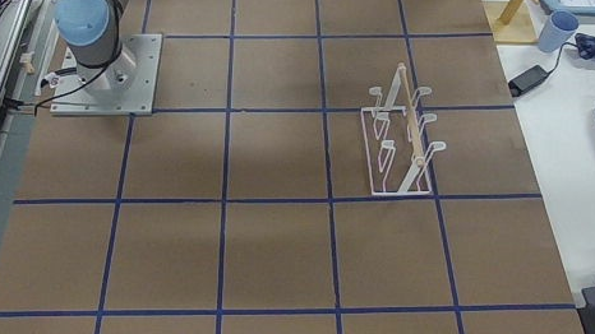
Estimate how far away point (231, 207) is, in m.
1.052
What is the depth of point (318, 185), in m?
1.079
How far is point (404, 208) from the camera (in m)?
1.050
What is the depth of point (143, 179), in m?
1.089
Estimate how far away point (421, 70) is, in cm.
123.6
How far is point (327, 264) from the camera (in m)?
0.990
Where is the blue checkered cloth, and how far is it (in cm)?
(590, 47), 131.9 cm
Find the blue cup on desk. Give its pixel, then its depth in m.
(559, 26), 1.301 m
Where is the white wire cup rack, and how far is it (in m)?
(397, 161), 1.105 m
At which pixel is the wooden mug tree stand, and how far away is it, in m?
(516, 19), 1.403 m
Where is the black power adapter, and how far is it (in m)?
(534, 75), 1.295 m
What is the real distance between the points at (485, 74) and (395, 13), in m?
0.305
